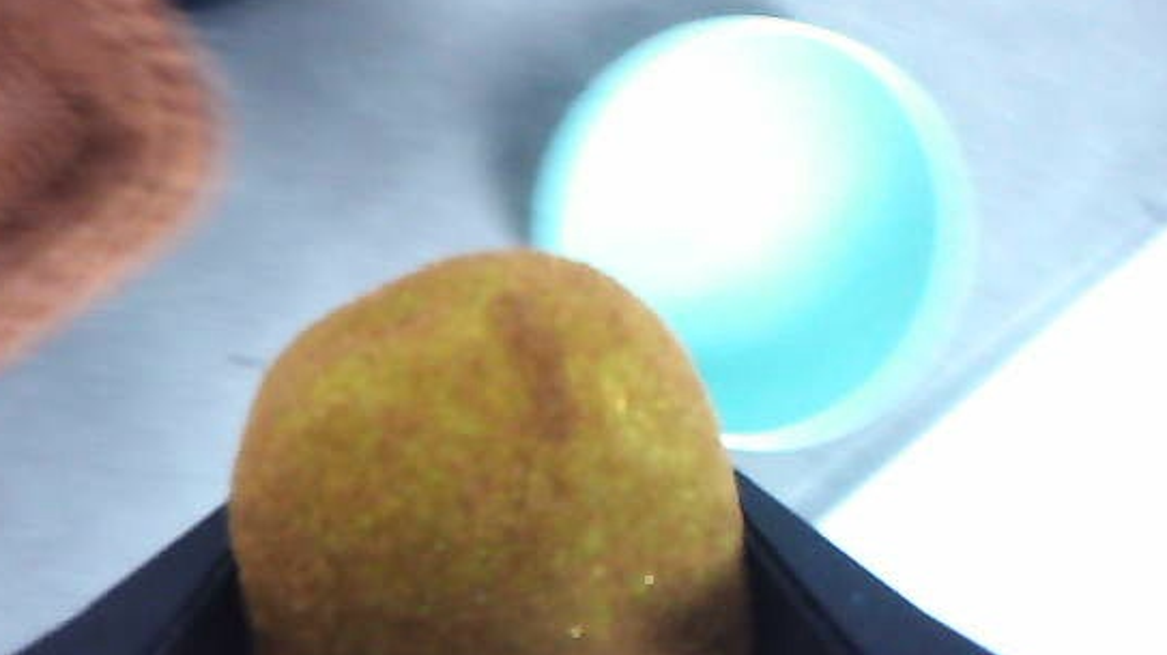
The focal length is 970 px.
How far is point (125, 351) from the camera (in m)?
0.304
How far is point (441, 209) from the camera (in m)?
0.316
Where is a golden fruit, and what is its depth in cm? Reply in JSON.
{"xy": [488, 520], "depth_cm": 8.5}
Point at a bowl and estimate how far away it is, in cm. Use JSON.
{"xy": [766, 217], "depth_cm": 32.6}
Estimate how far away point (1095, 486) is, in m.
0.346
